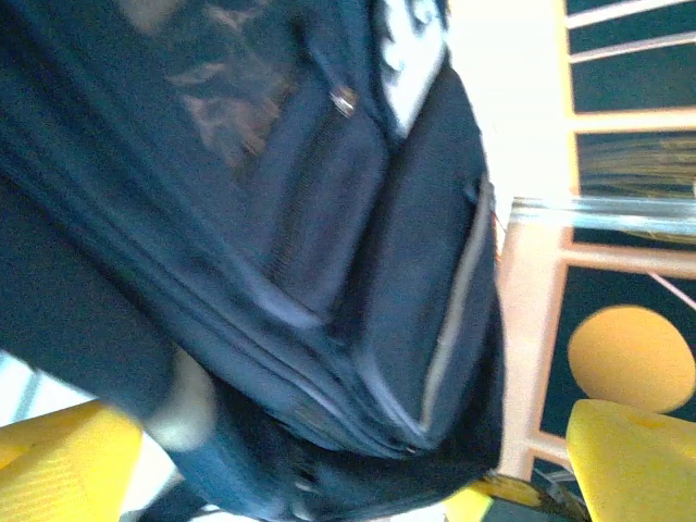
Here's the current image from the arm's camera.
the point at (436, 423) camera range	26.2 cm
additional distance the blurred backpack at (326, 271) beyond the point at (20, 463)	10.7 cm
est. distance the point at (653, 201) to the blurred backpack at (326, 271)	79.1 cm
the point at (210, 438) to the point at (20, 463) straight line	6.5 cm
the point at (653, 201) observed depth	73.9 cm
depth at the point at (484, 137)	62.7 cm
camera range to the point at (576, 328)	76.5 cm
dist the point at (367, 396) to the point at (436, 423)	8.2 cm
